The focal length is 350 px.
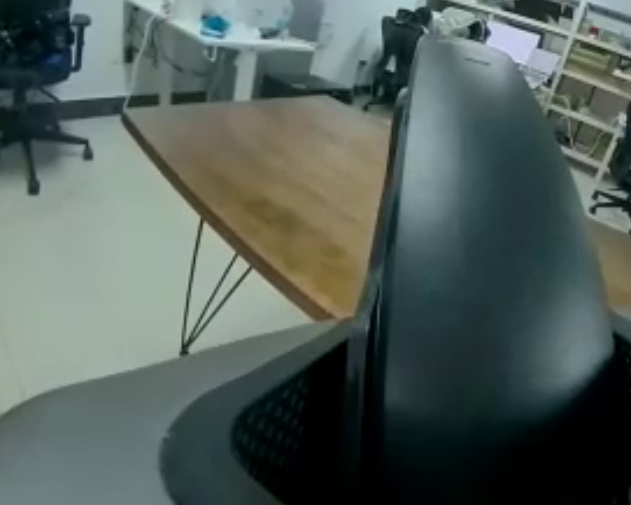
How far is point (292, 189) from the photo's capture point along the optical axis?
549mm

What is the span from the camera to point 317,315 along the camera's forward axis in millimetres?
385

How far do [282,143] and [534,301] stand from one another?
0.649 m

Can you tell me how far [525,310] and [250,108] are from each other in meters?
0.817

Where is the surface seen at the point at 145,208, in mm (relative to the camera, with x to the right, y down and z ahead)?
(-728, -149, 1585)

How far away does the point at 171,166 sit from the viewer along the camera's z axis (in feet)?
1.765

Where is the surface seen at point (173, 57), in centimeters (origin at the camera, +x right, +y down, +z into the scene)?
(-96.8, -111.1, 206.5)

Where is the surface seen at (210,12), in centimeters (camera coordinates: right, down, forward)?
(-55.0, -99.2, 139.9)

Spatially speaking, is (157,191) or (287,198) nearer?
(287,198)

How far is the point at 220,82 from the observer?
2132 mm

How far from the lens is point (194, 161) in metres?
0.560

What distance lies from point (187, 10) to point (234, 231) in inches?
55.65

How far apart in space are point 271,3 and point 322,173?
130.6 cm

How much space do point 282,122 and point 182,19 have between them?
3.482 ft

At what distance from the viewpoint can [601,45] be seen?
198.2 centimetres

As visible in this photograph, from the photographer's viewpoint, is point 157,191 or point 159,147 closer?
point 159,147

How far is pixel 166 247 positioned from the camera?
4.729ft

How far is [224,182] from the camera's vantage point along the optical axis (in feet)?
1.743

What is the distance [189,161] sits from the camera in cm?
55.8

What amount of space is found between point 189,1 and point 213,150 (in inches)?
47.25
